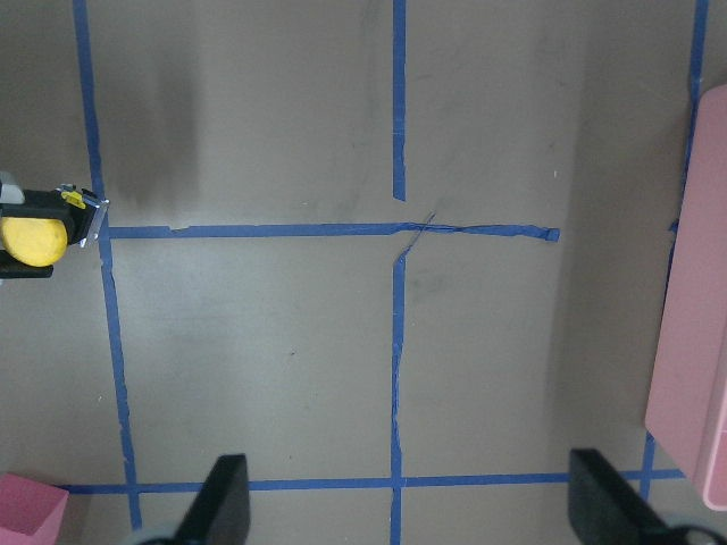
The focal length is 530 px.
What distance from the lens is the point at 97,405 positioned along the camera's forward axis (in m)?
0.47

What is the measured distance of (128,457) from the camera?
0.48 meters

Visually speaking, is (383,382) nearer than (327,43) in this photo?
No

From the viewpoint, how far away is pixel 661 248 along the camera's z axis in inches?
17.67

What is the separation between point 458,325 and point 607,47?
0.25 m

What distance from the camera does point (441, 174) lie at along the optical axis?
1.409 feet

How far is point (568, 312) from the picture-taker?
0.46 meters

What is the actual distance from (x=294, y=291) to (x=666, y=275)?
1.050ft

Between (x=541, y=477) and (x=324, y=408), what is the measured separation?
21.5cm

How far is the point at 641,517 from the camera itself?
111 mm

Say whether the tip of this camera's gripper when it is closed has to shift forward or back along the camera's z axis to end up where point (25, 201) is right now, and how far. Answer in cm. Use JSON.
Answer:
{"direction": "forward", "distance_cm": 13.5}

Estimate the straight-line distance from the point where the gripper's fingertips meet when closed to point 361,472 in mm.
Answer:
351

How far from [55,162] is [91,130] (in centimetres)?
4.0

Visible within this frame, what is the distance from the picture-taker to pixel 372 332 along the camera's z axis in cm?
45.8

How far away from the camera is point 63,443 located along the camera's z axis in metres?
0.47

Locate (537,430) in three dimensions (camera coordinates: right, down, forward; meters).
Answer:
(0.158, 0.144, 0.483)

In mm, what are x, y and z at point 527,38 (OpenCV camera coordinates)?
(126, -183, 408)

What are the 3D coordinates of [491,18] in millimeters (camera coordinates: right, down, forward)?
(97, -196, 404)

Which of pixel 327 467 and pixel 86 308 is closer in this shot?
pixel 86 308

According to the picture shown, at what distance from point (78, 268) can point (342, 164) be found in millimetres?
235

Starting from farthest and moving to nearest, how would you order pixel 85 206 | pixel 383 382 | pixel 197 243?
pixel 383 382 > pixel 197 243 > pixel 85 206

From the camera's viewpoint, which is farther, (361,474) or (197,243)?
(361,474)

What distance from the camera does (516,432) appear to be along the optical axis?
483mm

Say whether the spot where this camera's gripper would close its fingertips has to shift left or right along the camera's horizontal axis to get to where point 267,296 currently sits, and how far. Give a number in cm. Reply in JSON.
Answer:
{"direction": "left", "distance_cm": 9.5}

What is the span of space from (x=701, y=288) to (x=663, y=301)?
5.6 centimetres

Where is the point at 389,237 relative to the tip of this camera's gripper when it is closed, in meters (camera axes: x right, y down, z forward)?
(0.008, -0.088, 0.279)

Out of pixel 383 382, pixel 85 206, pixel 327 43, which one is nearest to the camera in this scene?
pixel 85 206
